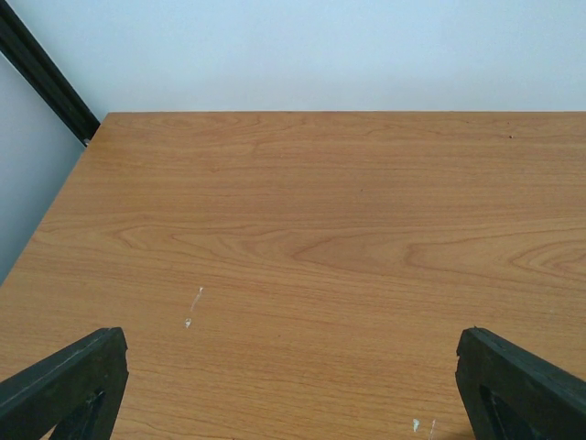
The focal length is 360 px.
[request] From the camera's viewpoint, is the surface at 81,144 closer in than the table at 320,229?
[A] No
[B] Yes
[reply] [A]
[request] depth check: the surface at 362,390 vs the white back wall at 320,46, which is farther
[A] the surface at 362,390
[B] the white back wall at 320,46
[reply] [B]
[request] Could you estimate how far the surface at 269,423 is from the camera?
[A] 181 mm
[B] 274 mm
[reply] [B]
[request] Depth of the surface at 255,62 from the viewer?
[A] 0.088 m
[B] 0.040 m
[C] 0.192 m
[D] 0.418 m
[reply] [D]
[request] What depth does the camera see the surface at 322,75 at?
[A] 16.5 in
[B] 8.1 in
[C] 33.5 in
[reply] [A]
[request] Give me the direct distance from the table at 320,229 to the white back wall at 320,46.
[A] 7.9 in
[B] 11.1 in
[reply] [A]
